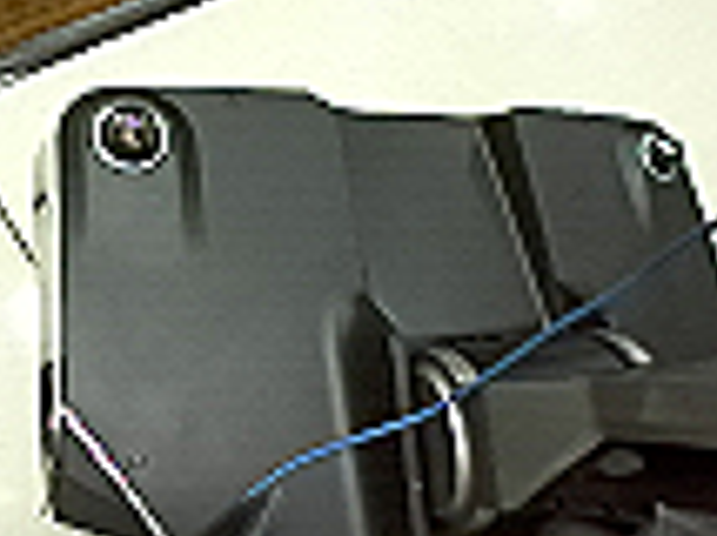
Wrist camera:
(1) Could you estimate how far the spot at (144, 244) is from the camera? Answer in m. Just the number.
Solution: 0.440
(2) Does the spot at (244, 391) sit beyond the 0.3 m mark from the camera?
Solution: yes
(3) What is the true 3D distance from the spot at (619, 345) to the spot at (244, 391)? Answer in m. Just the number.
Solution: 0.265
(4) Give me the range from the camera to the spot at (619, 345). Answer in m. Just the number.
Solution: 0.426
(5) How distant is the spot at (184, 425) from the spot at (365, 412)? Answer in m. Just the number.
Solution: 0.123
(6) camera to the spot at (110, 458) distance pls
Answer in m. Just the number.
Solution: 0.391
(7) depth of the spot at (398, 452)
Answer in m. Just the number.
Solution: 0.411
